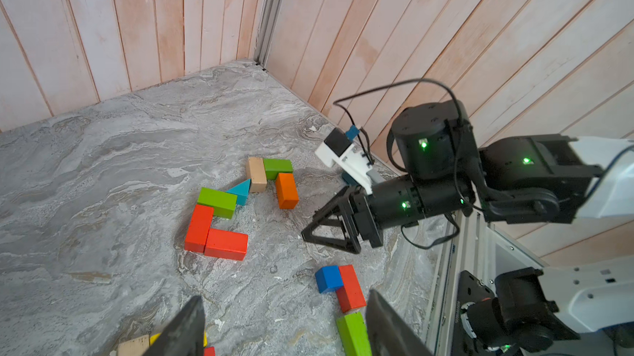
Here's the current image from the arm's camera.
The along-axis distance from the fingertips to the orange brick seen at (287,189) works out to 33.0 centimetres.
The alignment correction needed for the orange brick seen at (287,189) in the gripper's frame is 0.5 centimetres right and 16.2 centimetres down.
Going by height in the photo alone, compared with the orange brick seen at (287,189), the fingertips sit lower.
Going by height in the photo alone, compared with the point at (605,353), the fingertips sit higher.
